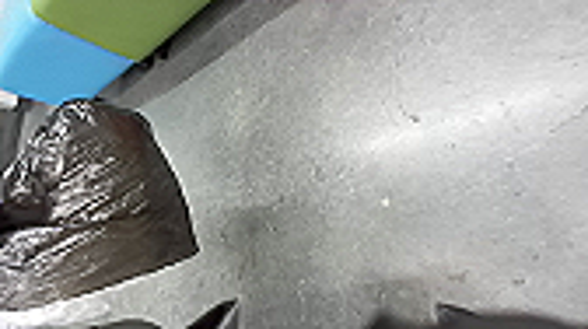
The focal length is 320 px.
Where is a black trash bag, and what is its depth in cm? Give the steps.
Location: (96, 225)
Edge pixels: (51, 115), (103, 286)
Size in pixels = sqrt((103 - 51)^2 + (286 - 115)^2) = 179 px
Physical size ≈ 26.0 cm
Depth = focal length * physical size / size in pixels = 320 * 26.0 / 179 = 46.5 cm
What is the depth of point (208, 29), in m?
1.152
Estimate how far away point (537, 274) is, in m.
0.468
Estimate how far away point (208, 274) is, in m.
0.908
